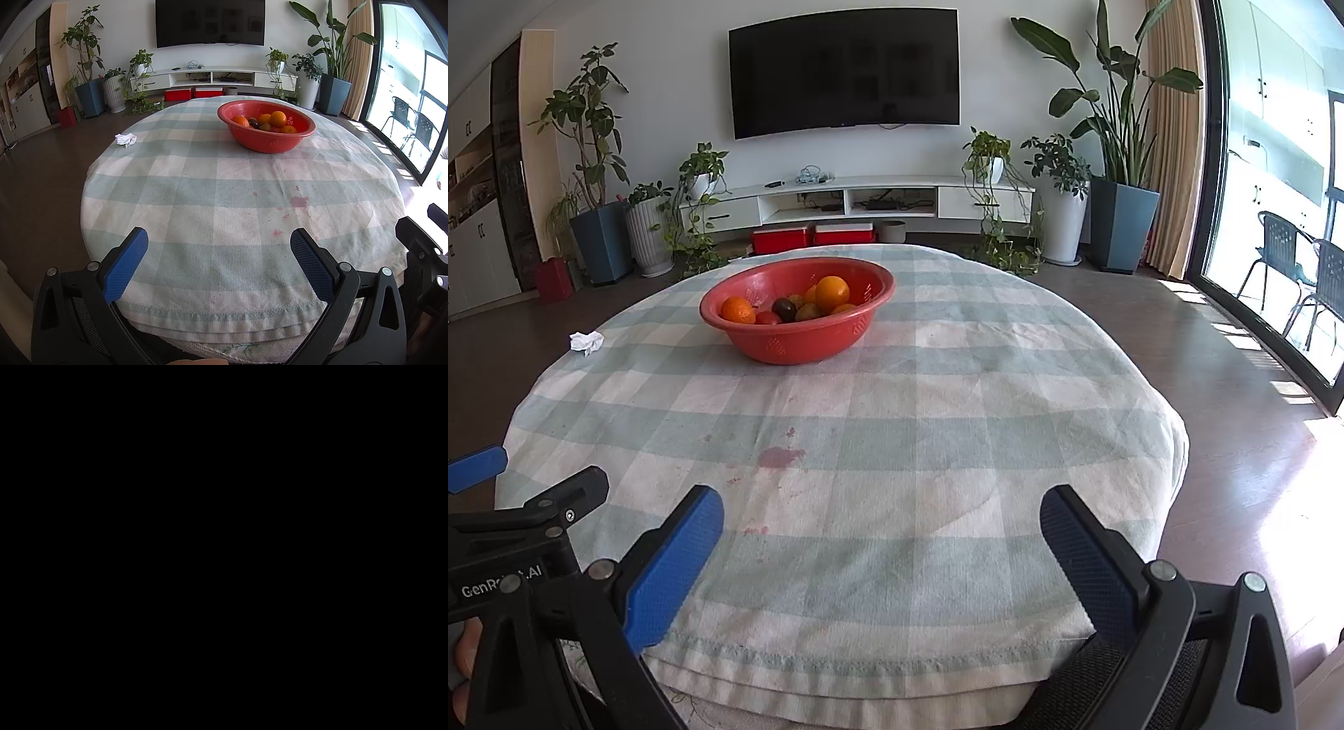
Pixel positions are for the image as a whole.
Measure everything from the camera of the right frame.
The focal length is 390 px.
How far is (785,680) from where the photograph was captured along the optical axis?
127 millimetres

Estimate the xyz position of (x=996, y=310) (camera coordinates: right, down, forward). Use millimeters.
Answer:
(122, -65, 455)

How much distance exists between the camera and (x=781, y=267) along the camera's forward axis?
44.5cm

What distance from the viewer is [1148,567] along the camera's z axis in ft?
0.20

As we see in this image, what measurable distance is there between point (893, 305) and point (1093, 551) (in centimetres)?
41.3

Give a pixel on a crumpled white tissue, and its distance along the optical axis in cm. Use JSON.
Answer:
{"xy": [587, 342], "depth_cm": 37.4}

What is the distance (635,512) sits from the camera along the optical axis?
0.674 ft

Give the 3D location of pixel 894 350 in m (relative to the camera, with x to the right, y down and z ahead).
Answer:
(-0.001, -0.014, 0.377)

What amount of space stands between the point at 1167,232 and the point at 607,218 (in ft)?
12.11

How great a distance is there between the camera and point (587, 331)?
1.55 meters

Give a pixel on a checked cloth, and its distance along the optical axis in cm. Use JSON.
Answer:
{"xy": [879, 444], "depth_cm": 27.0}

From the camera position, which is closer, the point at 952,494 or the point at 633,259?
the point at 952,494

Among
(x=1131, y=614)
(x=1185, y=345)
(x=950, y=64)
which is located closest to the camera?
(x=1131, y=614)

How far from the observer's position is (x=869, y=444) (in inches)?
10.70

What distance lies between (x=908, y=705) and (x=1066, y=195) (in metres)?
2.25

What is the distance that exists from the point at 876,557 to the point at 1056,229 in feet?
7.22

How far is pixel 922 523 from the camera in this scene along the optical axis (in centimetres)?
21.3

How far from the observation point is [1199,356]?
1.30 m

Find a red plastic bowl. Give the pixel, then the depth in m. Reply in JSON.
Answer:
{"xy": [799, 309], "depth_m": 0.410}

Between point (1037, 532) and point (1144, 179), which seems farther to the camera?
point (1144, 179)
